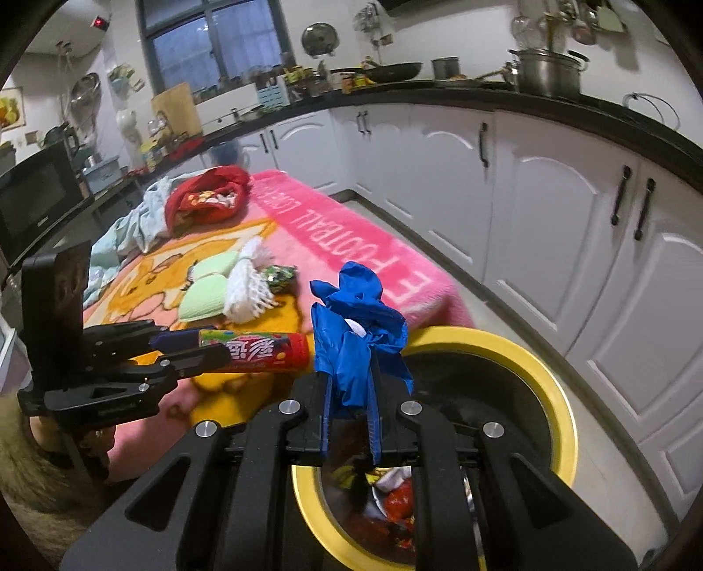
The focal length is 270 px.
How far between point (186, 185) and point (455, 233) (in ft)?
2.85

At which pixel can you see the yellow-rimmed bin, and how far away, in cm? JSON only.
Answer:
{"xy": [558, 404], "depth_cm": 18.6}

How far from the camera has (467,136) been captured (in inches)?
24.68

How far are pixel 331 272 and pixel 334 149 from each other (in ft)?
4.90

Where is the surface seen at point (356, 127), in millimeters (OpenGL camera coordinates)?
(35, 849, -1237)

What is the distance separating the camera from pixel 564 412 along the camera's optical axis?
177 millimetres

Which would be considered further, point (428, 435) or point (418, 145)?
point (418, 145)

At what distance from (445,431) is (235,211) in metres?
0.58

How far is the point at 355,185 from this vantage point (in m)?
1.65

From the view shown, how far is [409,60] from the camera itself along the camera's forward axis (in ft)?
3.96

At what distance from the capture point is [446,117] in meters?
0.66

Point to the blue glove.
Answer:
(356, 325)

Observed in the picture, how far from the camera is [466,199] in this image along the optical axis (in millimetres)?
771

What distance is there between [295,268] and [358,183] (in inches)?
55.40

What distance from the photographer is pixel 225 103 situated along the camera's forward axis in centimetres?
153.6

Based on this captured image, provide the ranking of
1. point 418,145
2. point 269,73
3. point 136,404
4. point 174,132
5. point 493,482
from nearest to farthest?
point 493,482, point 136,404, point 418,145, point 174,132, point 269,73

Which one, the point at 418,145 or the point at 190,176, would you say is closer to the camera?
the point at 190,176

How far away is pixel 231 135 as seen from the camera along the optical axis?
1282 mm

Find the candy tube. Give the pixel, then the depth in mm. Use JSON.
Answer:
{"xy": [259, 349], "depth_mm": 186}

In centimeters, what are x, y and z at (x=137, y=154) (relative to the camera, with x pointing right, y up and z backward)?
(-156.7, 98.9, -133.9)
